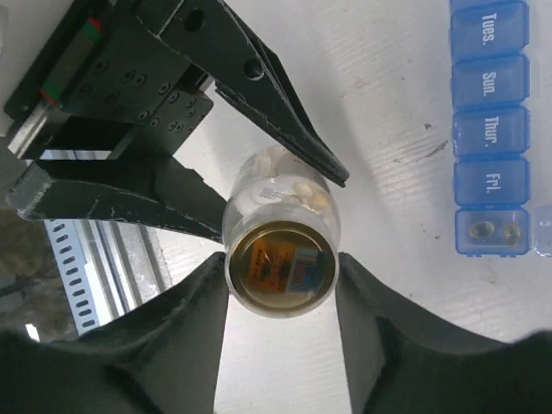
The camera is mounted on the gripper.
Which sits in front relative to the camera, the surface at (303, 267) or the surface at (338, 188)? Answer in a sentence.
That's the surface at (303, 267).
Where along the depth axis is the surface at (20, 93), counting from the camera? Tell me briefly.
Looks like 12.7 cm.
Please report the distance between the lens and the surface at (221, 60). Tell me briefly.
Estimated at 13.7 cm.
